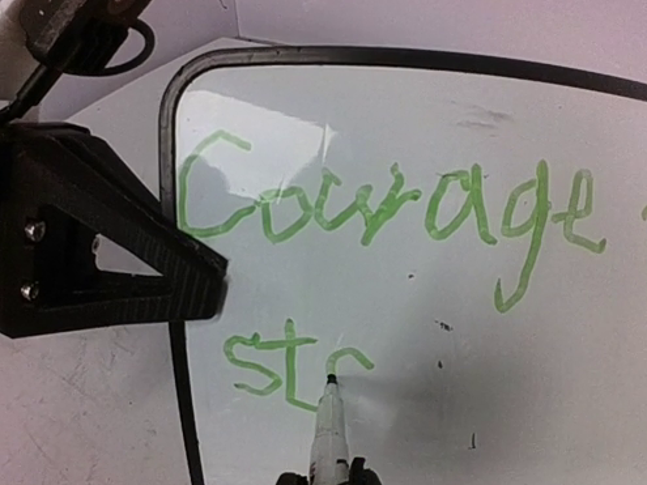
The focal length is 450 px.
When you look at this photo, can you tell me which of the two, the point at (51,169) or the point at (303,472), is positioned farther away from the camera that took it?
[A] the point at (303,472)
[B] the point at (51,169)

A

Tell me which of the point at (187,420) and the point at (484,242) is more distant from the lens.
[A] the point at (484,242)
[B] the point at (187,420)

B

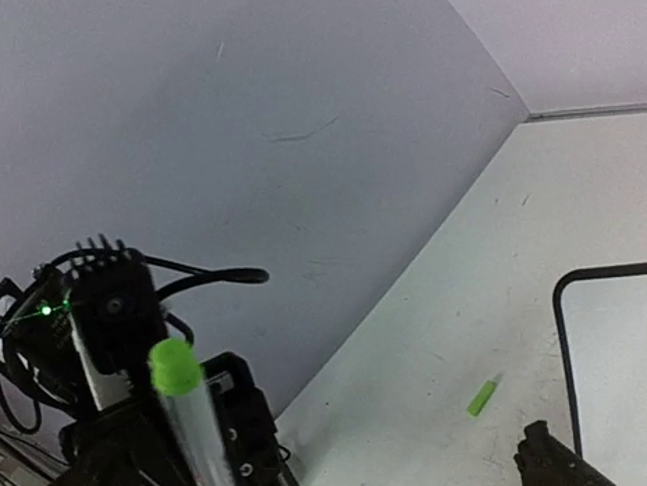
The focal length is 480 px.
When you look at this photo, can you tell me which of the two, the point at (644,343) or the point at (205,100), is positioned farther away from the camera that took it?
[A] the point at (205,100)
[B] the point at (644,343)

A

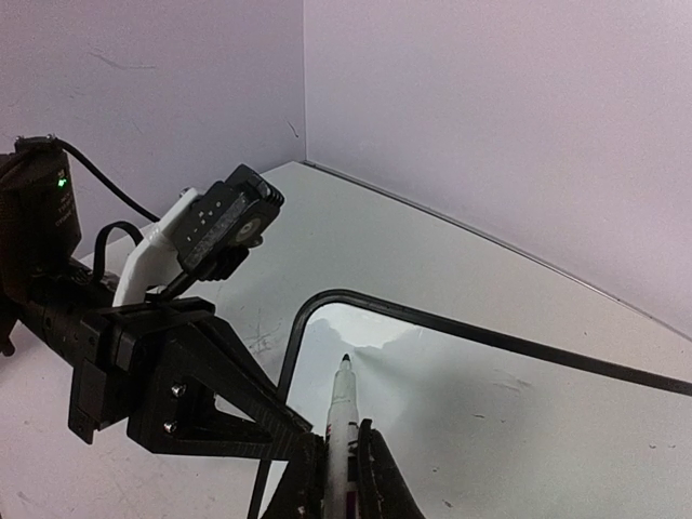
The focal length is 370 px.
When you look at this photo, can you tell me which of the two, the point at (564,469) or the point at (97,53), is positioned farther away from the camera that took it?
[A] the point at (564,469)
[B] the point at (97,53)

B

